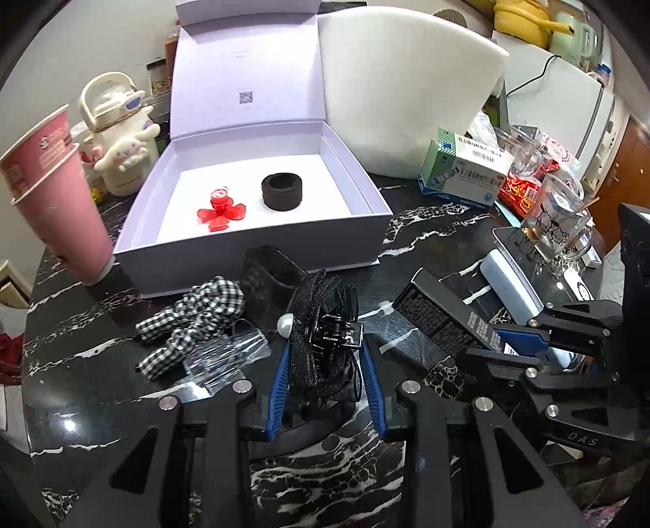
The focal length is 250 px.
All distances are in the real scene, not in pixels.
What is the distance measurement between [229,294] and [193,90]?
31.4cm

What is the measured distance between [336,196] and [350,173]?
39mm

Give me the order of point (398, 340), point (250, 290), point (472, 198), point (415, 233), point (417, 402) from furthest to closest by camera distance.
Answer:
point (472, 198) → point (415, 233) → point (398, 340) → point (250, 290) → point (417, 402)

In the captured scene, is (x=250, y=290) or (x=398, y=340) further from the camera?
(x=398, y=340)

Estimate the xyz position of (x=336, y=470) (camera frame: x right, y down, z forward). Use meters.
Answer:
(0.008, 0.124, 0.122)

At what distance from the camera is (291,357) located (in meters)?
0.102

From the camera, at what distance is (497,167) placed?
0.256 meters

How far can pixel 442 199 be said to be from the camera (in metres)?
0.313

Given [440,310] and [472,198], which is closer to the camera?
[440,310]

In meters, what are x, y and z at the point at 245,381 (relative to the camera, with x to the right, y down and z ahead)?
(-0.028, 0.038, 0.080)

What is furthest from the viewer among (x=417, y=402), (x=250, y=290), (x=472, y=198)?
(x=472, y=198)

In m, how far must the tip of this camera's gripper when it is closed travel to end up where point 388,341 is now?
0.073

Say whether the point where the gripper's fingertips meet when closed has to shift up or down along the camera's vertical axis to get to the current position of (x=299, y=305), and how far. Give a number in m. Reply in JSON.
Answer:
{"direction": "up", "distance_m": 0.021}

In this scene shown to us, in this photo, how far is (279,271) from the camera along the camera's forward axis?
0.528 ft

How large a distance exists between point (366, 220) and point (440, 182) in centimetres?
18.8

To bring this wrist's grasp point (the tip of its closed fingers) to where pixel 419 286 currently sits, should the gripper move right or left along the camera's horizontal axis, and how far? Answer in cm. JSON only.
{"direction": "right", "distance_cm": 5.4}

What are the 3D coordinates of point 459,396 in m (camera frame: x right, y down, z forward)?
(0.104, 0.093, 0.155)

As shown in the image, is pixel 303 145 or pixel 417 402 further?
pixel 303 145

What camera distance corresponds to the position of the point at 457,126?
0.257 meters

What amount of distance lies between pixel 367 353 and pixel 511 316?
20.2 cm

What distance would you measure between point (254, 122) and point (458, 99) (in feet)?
0.895

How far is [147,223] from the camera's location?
0.647 ft

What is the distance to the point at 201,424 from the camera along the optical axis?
62 mm

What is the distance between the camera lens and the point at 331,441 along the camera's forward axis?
0.441 ft

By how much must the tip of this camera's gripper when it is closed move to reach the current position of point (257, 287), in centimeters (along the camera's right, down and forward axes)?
(-4.2, -2.7, 2.6)

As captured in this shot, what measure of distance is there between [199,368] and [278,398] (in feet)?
0.273

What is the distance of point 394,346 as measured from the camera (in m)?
0.179
